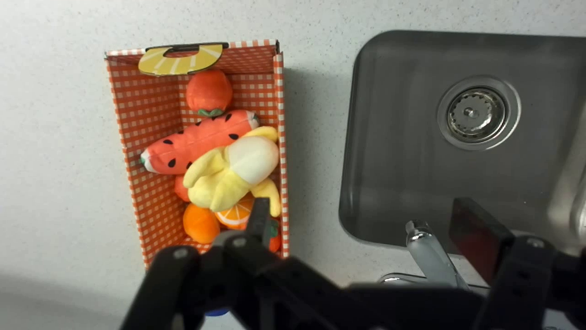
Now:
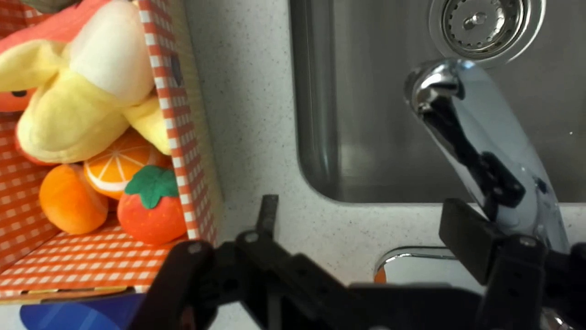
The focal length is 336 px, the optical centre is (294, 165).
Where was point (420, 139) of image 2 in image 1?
[420, 190]
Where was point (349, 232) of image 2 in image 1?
[364, 259]
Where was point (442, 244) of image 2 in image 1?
[420, 274]
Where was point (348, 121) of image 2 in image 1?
[370, 171]
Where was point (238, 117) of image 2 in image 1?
[305, 182]
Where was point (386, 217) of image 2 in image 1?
[388, 254]
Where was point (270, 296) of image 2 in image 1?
on the gripper
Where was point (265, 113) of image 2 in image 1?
[323, 183]
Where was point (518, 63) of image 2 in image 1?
[495, 150]
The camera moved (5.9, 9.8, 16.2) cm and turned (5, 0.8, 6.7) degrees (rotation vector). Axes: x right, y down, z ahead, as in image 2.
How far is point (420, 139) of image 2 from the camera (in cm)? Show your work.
Match in image 1: (420, 190)
Lens distortion: small
Without the rotation = (420, 190) rotated by (-5, -0.8, -6.7) degrees = (419, 205)
Parallax in y = 205 - 139 = 66 px
Pixels from centre = 205 - 165 = 40 px
Depth = (focal length * move down - pixels from centre * move ahead) / parallax = (336 * 9.8 - 40 * 16.2) / 66 = (3292.8 - 648) / 66 = 2644.8 / 66 = 40.1 cm
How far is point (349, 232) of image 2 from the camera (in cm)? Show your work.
Match in image 1: (364, 259)
Lens distortion: small
Without the rotation = (364, 259) rotated by (-5, -0.8, -6.7) degrees = (373, 282)
Parallax in y = 282 - 232 = 50 px
Pixels from centre = 282 - 165 = 117 px
Depth = (focal length * move down - pixels from centre * move ahead) / parallax = (336 * 9.8 - 117 * 16.2) / 50 = (3292.8 - 1895.4) / 50 = 1397.4 / 50 = 27.9 cm
